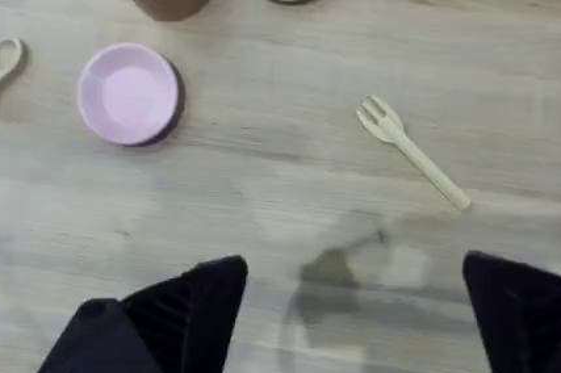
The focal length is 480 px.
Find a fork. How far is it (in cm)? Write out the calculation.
Location: (379, 117)
Edge pixels: (363, 102), (467, 206)
Size in pixels = sqrt((467 - 363)**2 + (206 - 102)**2) = 147 px
Actual size ~ 11.2 cm
Distance from the camera = focal length * actual size / size in pixels = 480 * 11.2 / 147 = 36.6 cm
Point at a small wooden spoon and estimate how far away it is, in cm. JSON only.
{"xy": [1, 65], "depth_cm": 38.7}
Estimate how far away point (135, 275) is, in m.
0.379
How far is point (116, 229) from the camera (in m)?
0.381
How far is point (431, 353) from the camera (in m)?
0.368
